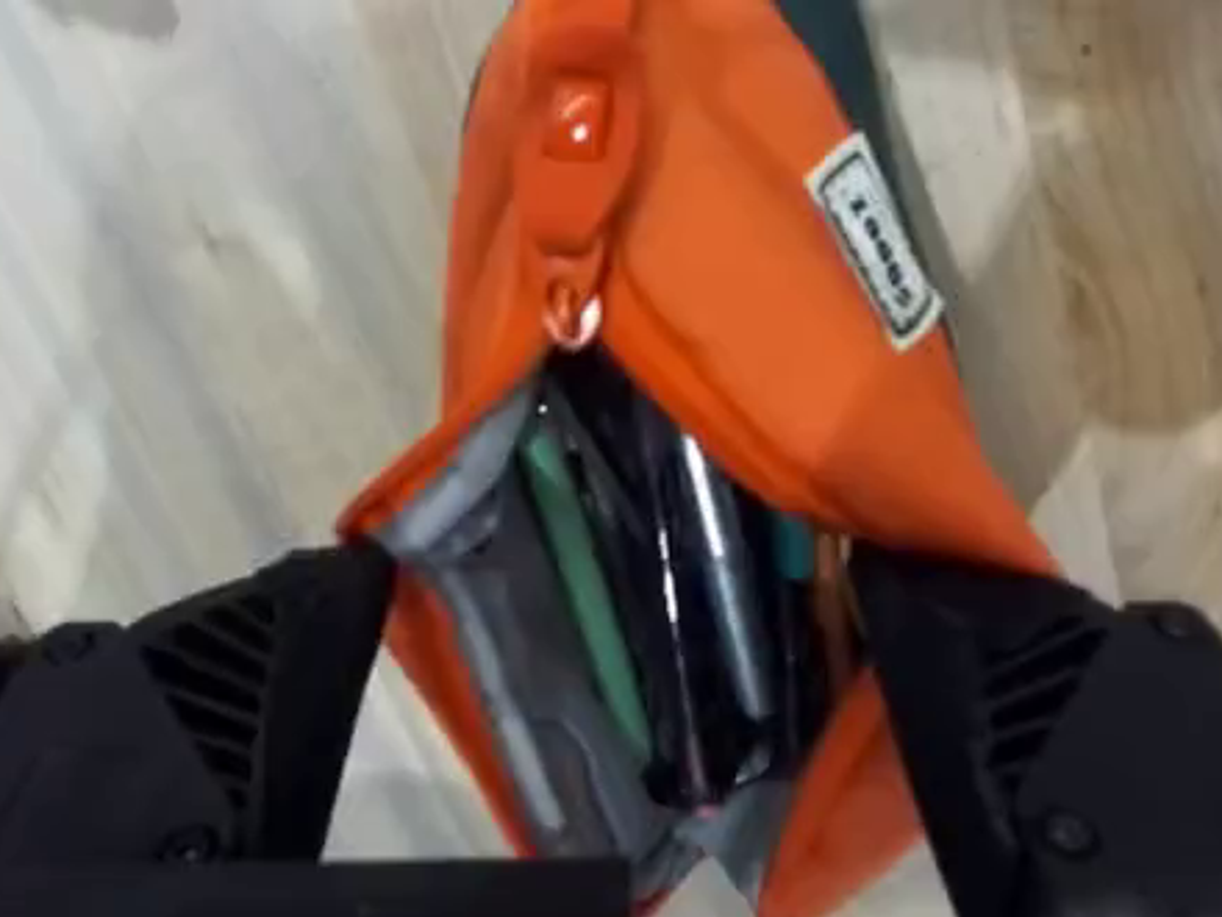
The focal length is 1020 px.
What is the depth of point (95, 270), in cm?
30.6
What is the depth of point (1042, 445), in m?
0.23
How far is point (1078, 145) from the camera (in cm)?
19.8
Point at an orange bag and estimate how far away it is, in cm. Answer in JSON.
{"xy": [673, 204], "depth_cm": 18.0}
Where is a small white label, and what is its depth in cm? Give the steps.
Location: (845, 184)
Endpoints: (832, 154), (923, 336)
Span in the image = sqrt((923 - 832)^2 + (336 - 154)^2) = 203 px
Real span ≈ 3.8 cm
Distance from the camera = focal length * real span / span in the image = 1020 * 3.8 / 203 = 19.1 cm
